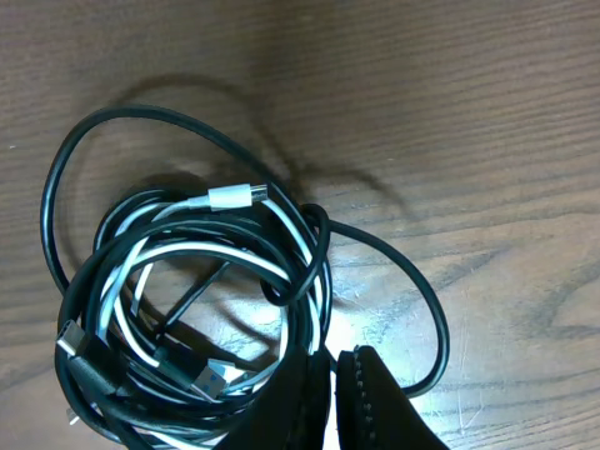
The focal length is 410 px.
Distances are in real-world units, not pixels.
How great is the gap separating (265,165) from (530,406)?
19.1 centimetres

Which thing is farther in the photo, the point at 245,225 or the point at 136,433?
the point at 245,225

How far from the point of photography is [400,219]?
19.7cm

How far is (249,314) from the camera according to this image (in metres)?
0.203

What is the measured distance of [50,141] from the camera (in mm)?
193

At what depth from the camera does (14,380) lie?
20.7 centimetres

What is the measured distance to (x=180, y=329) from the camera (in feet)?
0.671

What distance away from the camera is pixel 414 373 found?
20.8cm

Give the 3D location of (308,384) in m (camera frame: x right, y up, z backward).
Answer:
(0.002, -0.031, -0.079)

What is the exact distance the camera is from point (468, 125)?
0.192 meters

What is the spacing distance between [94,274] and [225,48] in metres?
0.112

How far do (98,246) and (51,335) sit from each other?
57 millimetres

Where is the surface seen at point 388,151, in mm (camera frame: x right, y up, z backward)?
(43, 35, -193)

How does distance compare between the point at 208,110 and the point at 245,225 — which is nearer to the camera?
the point at 245,225

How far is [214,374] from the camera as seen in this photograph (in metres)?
0.197

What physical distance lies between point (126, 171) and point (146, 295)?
0.195 ft

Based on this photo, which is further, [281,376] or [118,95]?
[118,95]

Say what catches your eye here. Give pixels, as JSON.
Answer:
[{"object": "coiled cables", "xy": [230, 198]}]
